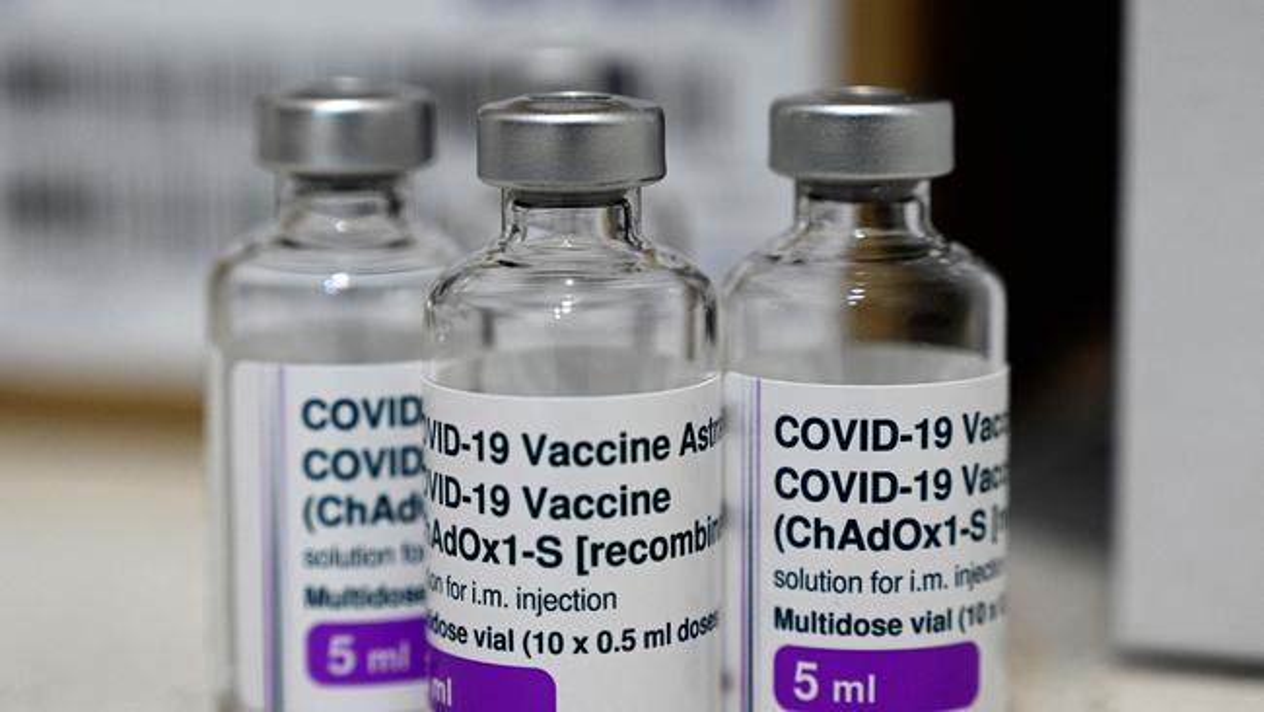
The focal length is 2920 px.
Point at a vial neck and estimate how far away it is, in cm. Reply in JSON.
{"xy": [572, 216], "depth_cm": 33.7}
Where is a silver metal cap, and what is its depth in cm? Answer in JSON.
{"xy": [570, 142], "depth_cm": 32.3}
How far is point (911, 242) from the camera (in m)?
0.349
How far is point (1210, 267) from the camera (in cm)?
37.4
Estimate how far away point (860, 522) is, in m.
0.337
